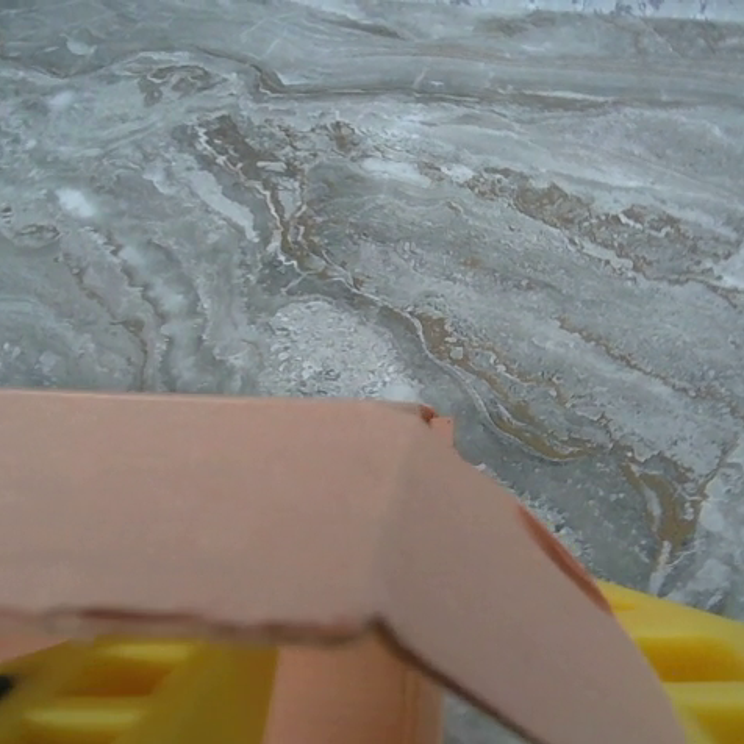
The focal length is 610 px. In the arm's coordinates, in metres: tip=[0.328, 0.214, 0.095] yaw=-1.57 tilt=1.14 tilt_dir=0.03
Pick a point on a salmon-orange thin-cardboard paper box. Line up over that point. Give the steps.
Salmon-orange thin-cardboard paper box: at (329, 530)
Going straight down, the gripper lands at: (426, 717)
Error right in the image ≈ -0.003 m
Error up in the image ≈ -0.013 m (measured parallel to the ground, though from here the point appears above the landing spot)
Image right, in the arm's axes = (cos(yaw), sin(yaw)) = (cos(-1.57), sin(-1.57)) = (0.001, -1.000)
Image up, in the arm's axes = (-sin(yaw), cos(yaw)) = (1.000, 0.001)
Move = error right × image right + error up × image up = -0.003 × (0.001, -1.000) + (-0.013) × (1.000, 0.001) = (-0.013, 0.003) m
Target = tip + move = (0.328, 0.214) + (-0.013, 0.003) = (0.315, 0.217) m
Length of the move = √((-0.013)² + 0.003²) = 0.013 m
Already lined up (within 0.02 m)? 0.013 < 0.02, so yes
